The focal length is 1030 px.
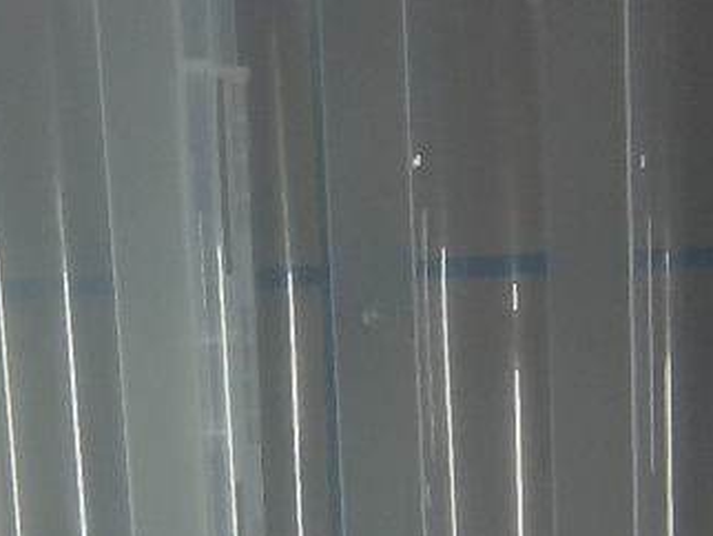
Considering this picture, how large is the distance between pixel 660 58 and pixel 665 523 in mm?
221

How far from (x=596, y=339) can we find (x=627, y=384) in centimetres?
2.7

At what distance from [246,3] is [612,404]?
253mm

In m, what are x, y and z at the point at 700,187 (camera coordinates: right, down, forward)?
(0.161, -0.038, 0.495)

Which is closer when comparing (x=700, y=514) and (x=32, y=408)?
(x=32, y=408)

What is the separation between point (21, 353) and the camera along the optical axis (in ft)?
1.506

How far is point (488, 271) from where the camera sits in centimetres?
48.7

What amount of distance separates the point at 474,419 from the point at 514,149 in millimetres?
128

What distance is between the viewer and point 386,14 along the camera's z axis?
474mm

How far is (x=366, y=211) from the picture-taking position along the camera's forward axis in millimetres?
479

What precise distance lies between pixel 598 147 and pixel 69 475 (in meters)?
0.288

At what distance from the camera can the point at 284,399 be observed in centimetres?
48.0

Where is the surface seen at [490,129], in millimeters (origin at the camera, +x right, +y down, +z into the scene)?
(61, -64, 483)

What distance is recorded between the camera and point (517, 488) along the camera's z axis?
1.626ft

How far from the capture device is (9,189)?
45.4 centimetres

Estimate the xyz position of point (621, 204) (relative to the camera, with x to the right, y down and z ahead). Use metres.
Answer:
(0.123, -0.029, 0.492)

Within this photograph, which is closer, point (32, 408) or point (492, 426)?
point (32, 408)

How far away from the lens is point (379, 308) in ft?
1.584

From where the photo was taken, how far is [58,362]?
461mm

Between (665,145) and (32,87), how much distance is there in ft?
0.953
